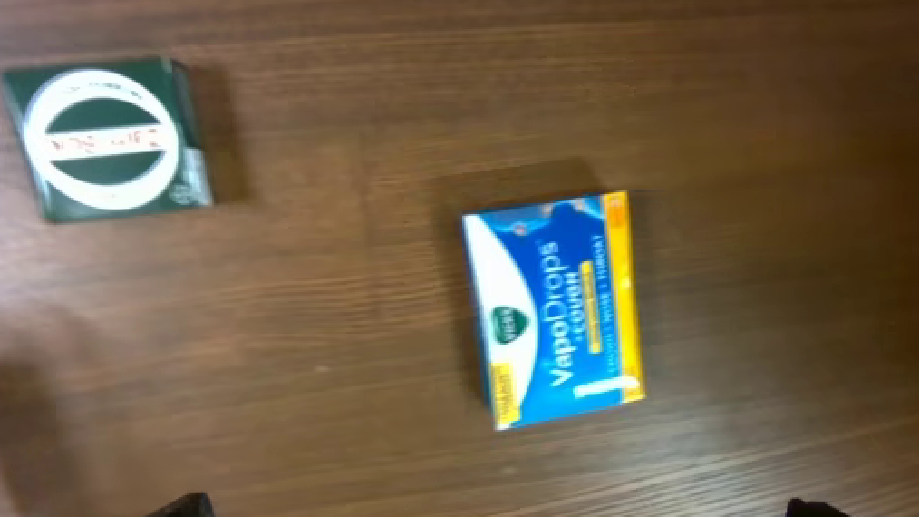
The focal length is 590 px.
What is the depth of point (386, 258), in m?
0.304
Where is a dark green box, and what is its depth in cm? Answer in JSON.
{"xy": [104, 113], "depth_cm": 24.5}
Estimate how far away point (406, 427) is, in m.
0.324
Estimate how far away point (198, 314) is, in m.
0.291
